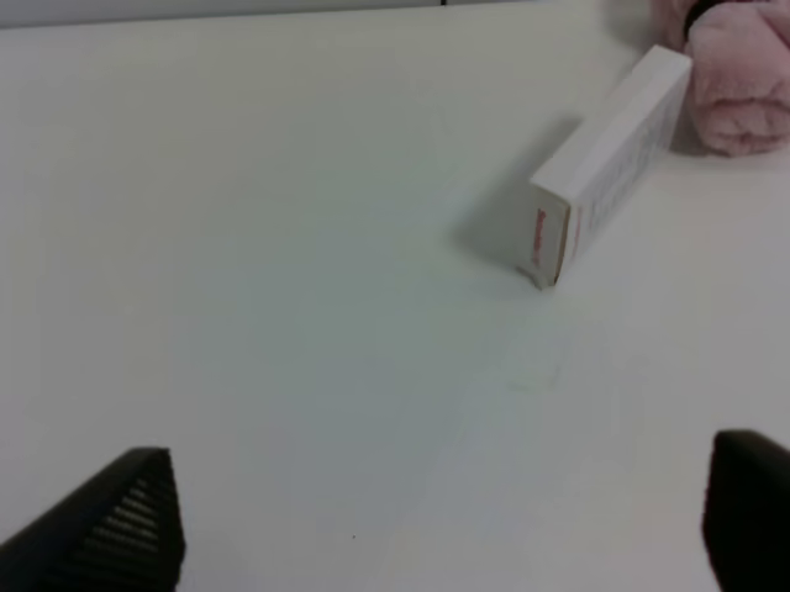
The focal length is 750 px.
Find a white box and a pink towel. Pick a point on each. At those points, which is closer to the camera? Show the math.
White box: pixel (594, 172), depth ≈ 43.8 cm
Pink towel: pixel (738, 40), depth ≈ 50.5 cm
Compare the depths: 43.8 < 50.5
Answer: white box
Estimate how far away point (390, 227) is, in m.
0.517
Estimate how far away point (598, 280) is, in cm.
48.3
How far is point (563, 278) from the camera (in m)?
0.486
